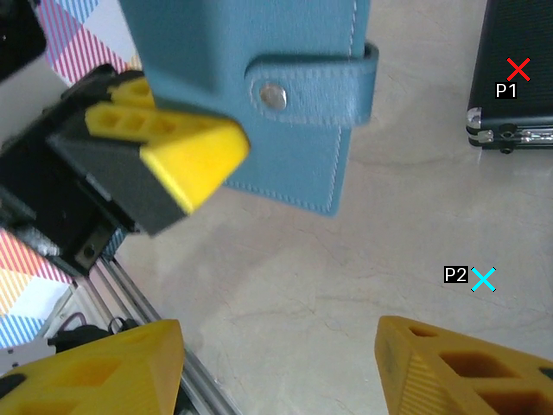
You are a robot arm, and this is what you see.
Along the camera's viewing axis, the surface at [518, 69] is 0.338 metres out.
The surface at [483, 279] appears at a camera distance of 0.336 metres.
